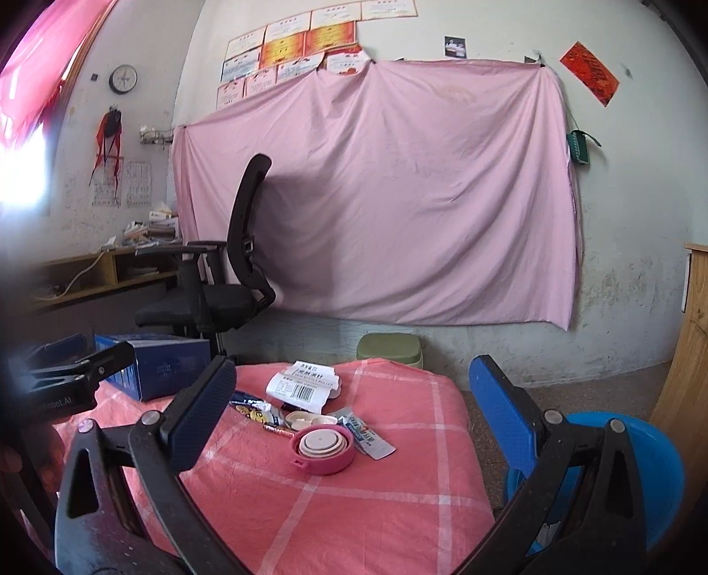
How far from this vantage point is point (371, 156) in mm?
959

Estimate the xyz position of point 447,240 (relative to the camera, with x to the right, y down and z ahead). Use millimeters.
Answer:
(348, -149, 921)

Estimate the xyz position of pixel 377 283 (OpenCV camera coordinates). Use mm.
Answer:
(105, 4, 1020)

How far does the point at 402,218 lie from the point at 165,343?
86.0cm

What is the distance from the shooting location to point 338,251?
1.045 m

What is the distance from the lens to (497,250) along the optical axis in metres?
0.873

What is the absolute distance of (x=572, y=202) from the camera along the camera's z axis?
71.5 cm

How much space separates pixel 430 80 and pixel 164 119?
59.22 inches

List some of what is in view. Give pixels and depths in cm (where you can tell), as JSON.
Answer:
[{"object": "pink round lid", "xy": [323, 447], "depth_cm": 19.1}, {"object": "snack wrapper", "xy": [255, 409], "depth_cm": 25.4}, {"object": "blue bin", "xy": [661, 472]}, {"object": "white packet", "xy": [303, 387], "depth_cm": 28.0}, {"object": "small sachet", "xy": [370, 436], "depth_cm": 22.3}]

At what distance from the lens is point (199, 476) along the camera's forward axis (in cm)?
15.5

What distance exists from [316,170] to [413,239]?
467 mm

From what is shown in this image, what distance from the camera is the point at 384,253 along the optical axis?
0.999 m

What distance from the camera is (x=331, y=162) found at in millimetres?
997

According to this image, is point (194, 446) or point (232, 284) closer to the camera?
point (194, 446)

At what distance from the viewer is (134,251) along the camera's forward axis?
856 mm

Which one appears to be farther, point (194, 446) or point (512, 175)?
point (512, 175)

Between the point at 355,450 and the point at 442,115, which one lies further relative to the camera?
the point at 442,115

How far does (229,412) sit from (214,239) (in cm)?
110.5
